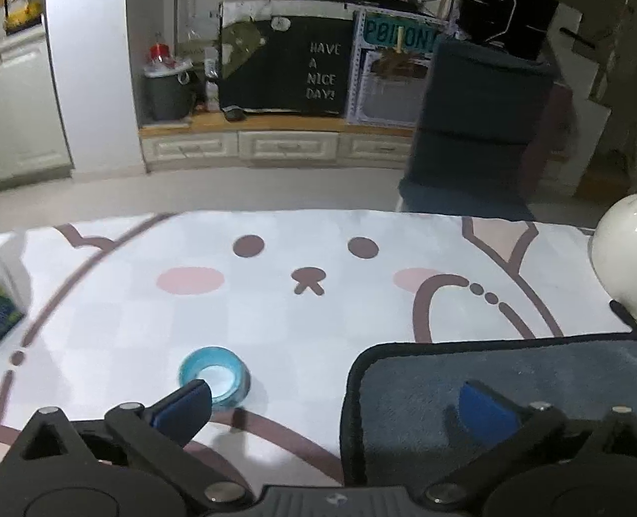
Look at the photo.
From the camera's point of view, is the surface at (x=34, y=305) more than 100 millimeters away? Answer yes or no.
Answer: Yes.
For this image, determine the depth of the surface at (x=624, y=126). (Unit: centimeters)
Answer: Roughly 200.2 centimeters.
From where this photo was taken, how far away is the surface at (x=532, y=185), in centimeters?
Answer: Roughly 179.0 centimeters.
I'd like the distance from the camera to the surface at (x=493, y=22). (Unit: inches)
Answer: 52.8 inches from the camera.
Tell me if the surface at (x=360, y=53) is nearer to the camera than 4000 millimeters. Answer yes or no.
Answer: Yes.
